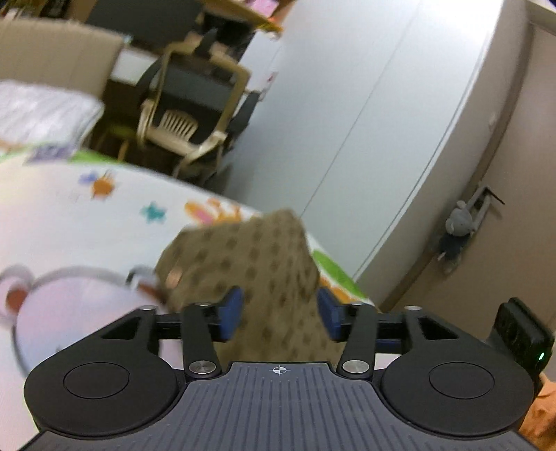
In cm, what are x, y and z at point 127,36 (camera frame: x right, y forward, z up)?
(-85.5, 97.5, 108.7)

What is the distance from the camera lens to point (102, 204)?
1.046 ft

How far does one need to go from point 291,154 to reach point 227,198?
1.899ft

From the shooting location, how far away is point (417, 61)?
0.75 metres

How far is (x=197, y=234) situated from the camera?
0.803 feet

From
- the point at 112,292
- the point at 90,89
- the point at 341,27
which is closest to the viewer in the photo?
the point at 112,292

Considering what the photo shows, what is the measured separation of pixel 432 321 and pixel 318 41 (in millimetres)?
1520

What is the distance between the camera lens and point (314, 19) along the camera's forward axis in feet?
3.90

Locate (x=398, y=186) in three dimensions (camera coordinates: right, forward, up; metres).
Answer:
(0.406, 0.827, 0.149)

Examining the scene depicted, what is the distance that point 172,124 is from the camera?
3.583 feet

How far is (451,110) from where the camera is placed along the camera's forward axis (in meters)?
0.67

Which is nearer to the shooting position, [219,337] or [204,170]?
[219,337]

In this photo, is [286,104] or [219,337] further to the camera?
[286,104]

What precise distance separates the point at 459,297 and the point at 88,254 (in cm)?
133.9

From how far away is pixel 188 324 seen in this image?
8.3 cm

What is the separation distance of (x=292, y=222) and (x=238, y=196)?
4.156ft

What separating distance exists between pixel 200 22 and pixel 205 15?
632 millimetres

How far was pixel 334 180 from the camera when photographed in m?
1.04

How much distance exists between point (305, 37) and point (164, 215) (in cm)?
143.3

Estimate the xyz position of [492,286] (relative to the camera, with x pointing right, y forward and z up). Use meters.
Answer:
(0.963, 0.873, -0.255)

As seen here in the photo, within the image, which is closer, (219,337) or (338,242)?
(219,337)

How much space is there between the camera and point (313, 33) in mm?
1187

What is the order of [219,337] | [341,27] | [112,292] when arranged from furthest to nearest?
[341,27] > [112,292] > [219,337]
